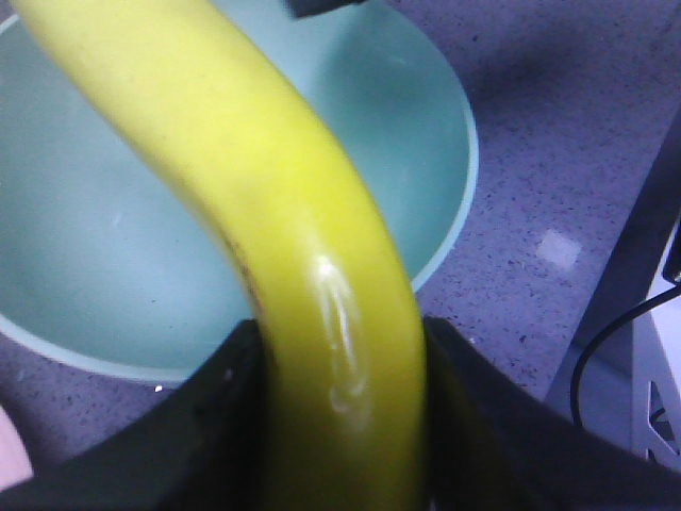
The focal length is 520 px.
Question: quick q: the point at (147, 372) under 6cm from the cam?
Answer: no

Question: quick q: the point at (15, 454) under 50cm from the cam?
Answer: yes

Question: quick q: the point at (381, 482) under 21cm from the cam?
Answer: yes

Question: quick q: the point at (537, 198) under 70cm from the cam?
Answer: yes

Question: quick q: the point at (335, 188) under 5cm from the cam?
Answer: no

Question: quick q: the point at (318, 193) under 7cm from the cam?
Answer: no

